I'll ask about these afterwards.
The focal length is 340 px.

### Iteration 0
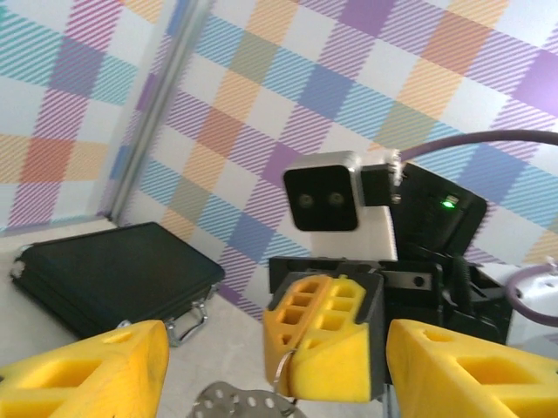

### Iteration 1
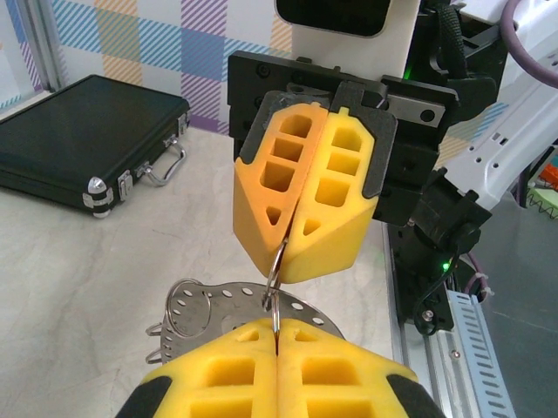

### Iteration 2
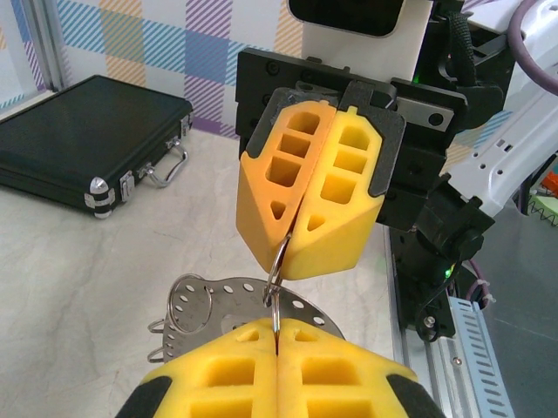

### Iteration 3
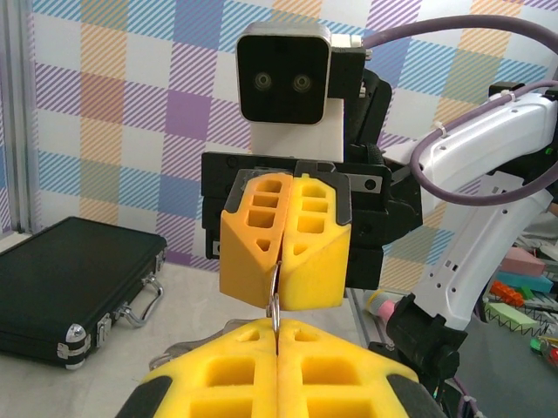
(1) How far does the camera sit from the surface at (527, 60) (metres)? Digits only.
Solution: 0.647
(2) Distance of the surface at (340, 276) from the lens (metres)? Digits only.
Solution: 0.124
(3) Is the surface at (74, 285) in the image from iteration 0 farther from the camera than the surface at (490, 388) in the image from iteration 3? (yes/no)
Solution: no
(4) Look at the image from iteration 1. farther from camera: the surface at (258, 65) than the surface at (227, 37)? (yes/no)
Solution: no
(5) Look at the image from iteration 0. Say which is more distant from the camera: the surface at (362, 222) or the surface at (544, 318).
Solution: surface at (544, 318)
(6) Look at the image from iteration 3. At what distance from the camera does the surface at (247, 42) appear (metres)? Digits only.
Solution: 0.148
